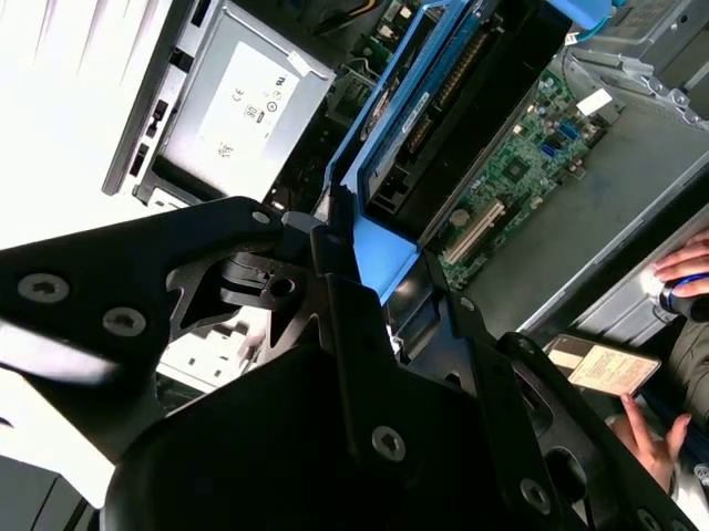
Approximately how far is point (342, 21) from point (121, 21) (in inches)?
8.35

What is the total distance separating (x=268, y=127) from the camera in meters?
0.297

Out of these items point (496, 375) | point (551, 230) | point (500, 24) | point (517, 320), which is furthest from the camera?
point (551, 230)

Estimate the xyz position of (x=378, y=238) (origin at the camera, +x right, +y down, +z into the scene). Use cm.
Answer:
(0.8, -0.8, 14.4)

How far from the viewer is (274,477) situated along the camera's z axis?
2.37 inches

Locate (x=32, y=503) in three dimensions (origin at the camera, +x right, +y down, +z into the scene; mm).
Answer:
(-771, 581, 1046)

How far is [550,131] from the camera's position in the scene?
42.5 cm

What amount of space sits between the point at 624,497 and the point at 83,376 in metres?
0.100

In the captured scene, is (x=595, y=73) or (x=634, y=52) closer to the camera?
(x=634, y=52)

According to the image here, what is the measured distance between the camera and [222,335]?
57.1 centimetres

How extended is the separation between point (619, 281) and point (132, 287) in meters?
0.354

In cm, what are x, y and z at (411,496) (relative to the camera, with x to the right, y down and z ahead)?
(0.9, 3.4, 6.4)

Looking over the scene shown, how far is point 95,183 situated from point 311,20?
235 mm

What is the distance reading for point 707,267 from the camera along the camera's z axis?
18.64 inches

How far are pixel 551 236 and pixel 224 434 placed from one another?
0.427m

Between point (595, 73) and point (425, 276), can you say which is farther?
point (595, 73)

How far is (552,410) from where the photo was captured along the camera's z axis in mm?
107

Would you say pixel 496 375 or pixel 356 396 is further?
pixel 496 375

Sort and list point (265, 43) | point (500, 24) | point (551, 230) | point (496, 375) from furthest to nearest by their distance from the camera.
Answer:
point (551, 230) > point (265, 43) > point (500, 24) > point (496, 375)

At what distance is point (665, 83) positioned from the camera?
279 mm

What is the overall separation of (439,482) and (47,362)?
0.199 ft

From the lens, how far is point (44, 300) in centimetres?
6.4

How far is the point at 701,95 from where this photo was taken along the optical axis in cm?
28.4
